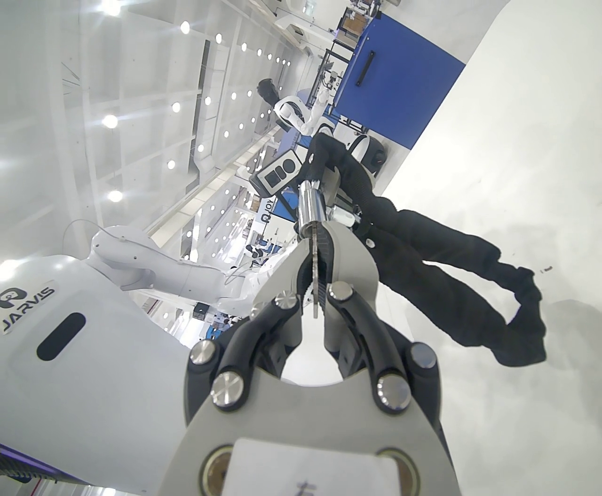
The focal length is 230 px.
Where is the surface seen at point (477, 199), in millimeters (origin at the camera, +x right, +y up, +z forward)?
(274, 56, 345)

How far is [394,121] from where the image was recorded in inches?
39.33

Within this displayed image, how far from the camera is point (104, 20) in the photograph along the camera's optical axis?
2.38 m

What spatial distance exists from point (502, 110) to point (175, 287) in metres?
0.73

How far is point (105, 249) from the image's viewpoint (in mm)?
445

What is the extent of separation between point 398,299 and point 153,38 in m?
4.68

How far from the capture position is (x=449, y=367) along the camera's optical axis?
10.66 inches

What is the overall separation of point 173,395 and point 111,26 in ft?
13.86

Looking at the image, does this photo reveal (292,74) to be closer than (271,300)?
No

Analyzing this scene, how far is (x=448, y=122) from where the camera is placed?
50.1cm

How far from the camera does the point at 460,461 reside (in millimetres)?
211

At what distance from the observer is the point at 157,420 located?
299 mm

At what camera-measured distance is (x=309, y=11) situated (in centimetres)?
477.0

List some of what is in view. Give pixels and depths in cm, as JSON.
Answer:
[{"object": "key", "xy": [316, 281], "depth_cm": 11.1}, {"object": "lock", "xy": [309, 204], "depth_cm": 15.0}]

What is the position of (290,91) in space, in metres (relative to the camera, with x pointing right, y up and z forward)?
(-0.308, 3.595, 5.534)

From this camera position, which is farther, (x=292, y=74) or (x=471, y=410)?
(x=292, y=74)

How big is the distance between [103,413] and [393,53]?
51.64 inches

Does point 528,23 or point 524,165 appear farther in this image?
point 528,23
